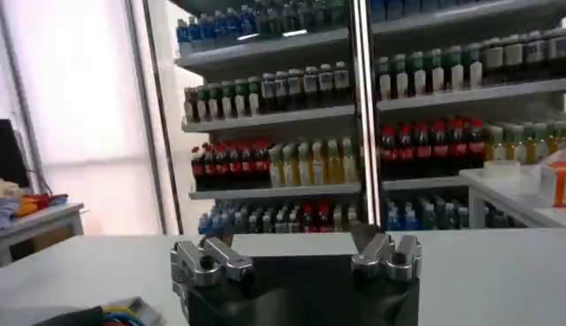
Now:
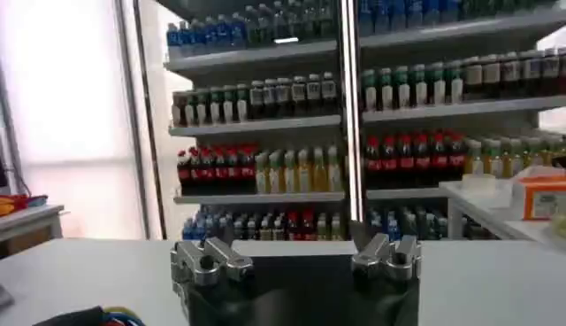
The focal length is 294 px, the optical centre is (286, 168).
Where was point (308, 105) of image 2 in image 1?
[320, 96]
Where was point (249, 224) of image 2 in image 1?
[264, 218]
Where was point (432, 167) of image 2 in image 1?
[451, 155]
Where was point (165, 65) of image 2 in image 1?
[176, 61]
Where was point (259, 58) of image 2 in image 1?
[270, 50]
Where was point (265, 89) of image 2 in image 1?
[277, 81]
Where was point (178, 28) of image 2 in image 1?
[187, 24]
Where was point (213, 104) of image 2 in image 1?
[225, 99]
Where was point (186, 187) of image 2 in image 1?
[200, 182]
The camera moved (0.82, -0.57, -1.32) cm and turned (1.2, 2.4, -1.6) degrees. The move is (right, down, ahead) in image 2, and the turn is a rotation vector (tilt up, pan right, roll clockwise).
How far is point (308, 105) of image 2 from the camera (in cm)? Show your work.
In image 1: (320, 96)
Lens distortion: small
Corrected for the turn = (320, 96) rotated by (-1.2, -2.4, 1.6) degrees = (309, 104)
Shift in x = 309 - 308 = 1 px, too small to triangulate
Estimated depth: about 143.1 cm
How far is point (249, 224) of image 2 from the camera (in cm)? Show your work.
In image 1: (264, 218)
Lens distortion: small
Corrected for the turn = (264, 218) rotated by (-1.2, -2.4, 1.6) degrees = (250, 224)
Shift in x = 250 - 249 = 1 px, too small to triangulate
Estimated depth: about 150.0 cm
